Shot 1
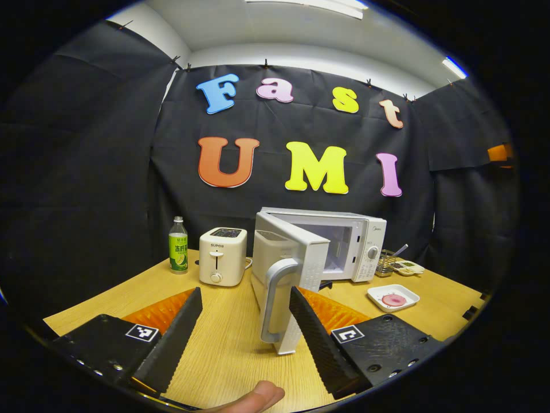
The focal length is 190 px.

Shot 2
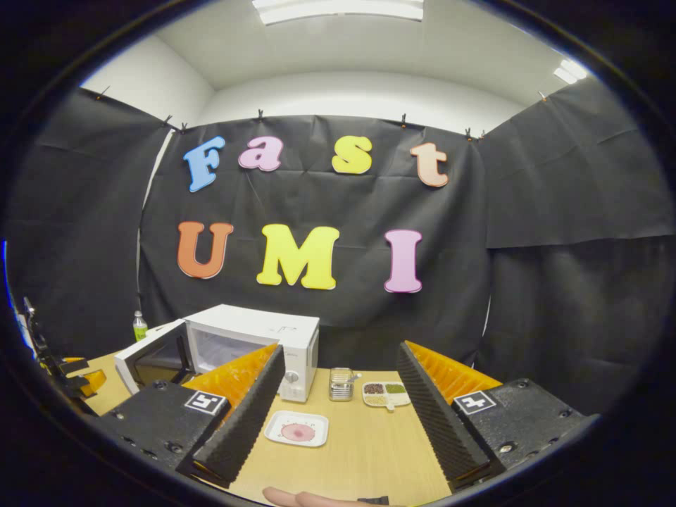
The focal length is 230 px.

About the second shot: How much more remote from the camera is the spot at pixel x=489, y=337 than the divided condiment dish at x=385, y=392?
21.1 centimeters.

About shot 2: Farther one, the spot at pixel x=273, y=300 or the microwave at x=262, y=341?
The spot at pixel x=273, y=300.

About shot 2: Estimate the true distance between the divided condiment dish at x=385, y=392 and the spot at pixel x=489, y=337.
59.9 centimeters.

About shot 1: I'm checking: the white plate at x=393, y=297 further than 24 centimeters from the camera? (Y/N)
Y.

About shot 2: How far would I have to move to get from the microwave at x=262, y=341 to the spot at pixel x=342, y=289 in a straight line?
45.0 centimeters.

